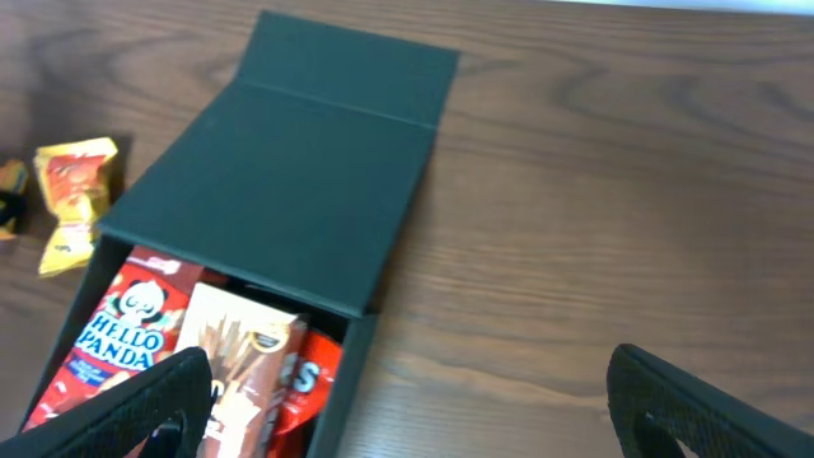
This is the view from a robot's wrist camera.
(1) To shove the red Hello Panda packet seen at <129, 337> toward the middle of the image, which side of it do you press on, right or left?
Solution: Left.
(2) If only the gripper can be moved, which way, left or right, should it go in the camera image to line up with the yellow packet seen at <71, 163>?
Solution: Left.
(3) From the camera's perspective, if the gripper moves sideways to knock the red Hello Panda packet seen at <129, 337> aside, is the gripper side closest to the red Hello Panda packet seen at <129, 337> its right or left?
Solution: Left.
